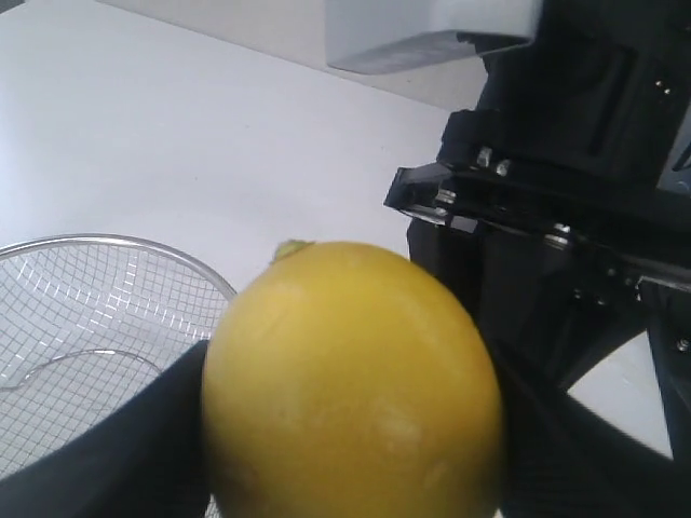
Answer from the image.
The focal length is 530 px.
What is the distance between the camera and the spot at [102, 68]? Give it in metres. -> About 0.552 m.
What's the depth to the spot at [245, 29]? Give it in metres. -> About 0.670 m.
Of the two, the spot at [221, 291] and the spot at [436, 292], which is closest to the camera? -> The spot at [436, 292].
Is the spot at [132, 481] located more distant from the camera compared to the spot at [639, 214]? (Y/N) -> N.
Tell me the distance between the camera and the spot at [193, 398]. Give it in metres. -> About 0.092 m.
